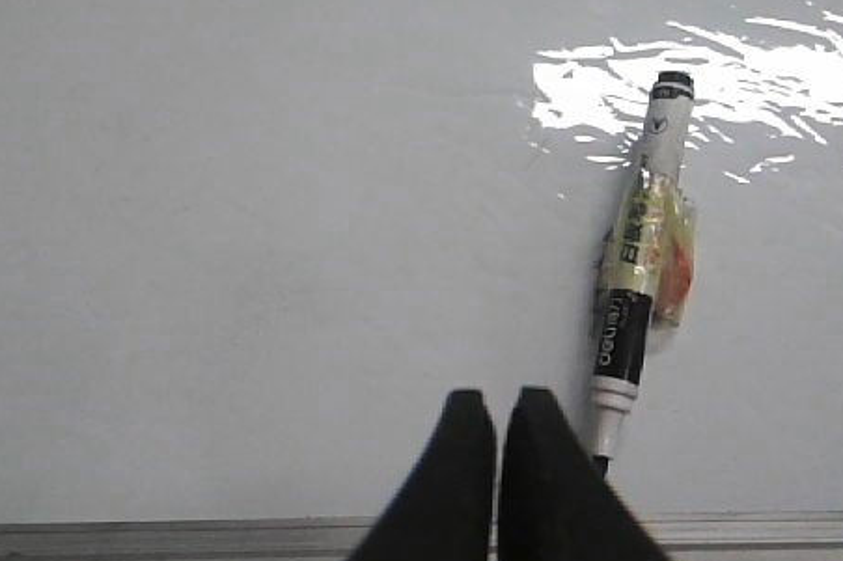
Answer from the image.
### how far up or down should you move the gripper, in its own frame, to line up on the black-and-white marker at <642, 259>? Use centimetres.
It's 5.0 centimetres down in the gripper's frame.

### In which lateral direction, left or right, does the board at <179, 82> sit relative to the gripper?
From what I can see, left.

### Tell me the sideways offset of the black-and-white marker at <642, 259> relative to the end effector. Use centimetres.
Close to 4.8 centimetres right.

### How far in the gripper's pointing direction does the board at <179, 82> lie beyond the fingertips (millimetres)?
Around 235 millimetres forward.

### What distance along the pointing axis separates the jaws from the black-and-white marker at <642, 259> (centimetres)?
Around 16.7 centimetres to go.

